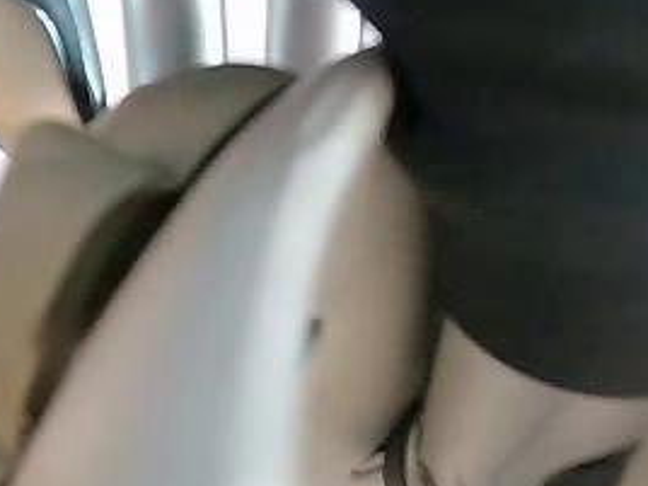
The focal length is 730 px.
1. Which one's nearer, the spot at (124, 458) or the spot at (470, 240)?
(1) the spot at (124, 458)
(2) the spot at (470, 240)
1
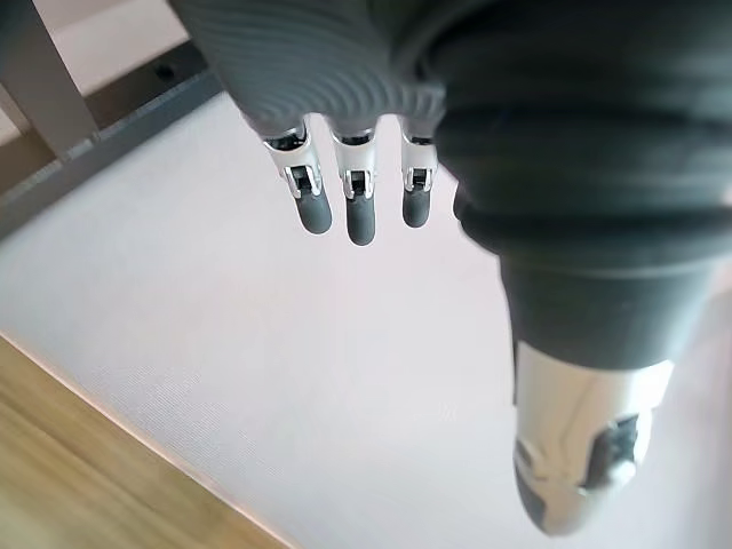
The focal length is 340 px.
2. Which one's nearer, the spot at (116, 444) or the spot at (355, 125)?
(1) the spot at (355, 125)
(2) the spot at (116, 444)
1
